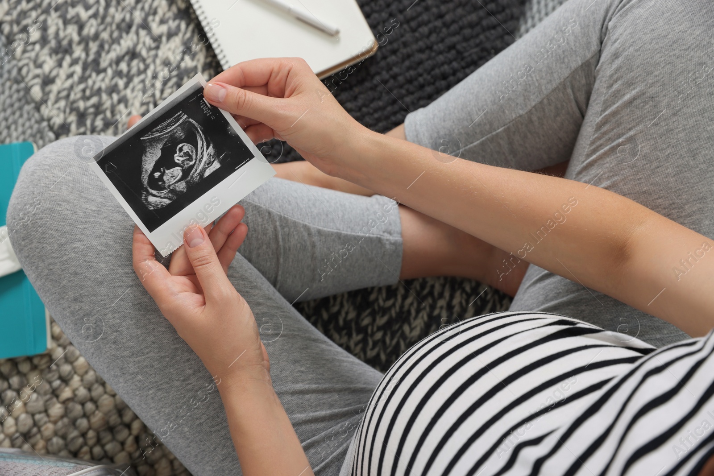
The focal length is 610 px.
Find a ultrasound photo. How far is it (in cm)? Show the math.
Location: (180, 165)
Edge pixels: (116, 197), (243, 134)
Apparent size = sqrt((243 - 116)^2 + (197 - 134)^2) = 142 px
Real size: about 11.2 cm
Depth = focal length * real size / apparent size = 610 * 11.2 / 142 = 48.1 cm
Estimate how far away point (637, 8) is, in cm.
48.6
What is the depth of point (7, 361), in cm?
63.6
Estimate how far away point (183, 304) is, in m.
0.437
